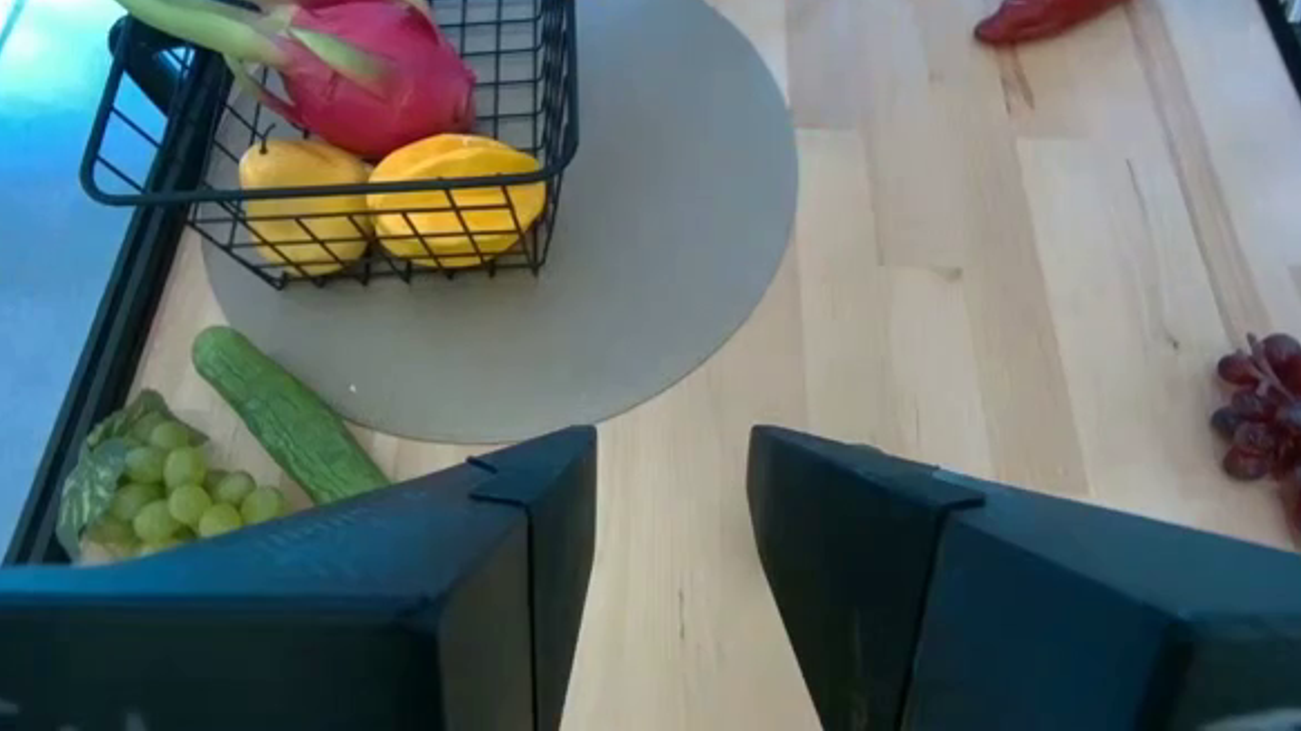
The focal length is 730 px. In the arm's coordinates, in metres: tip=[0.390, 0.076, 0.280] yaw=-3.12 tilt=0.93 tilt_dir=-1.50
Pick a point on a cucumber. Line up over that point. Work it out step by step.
Cucumber: at (300, 430)
Spot straight below the gripper: (672, 693)
Error right in the picture: about -0.184 m
Error up in the picture: about 0.116 m
Picture right, in the arm's axes = (cos(yaw), sin(yaw)) = (cos(-3.12), sin(-3.12)) = (-1.000, -0.022)
Picture up, in the arm's axes = (-sin(yaw), cos(yaw)) = (0.022, -1.000)
Move = error right * picture right + error up * picture up = -0.184 * (-1.000, -0.022) + 0.116 * (0.022, -1.000) = (0.187, -0.112) m
New position = tip + move = (0.390, 0.076) + (0.187, -0.112) = (0.577, -0.036) m
Length of the move = sqrt(0.187^2 + (-0.112)^2) = 0.218 m
Lined up already (within 0.02 m)? 0.218 >= 0.02, so no
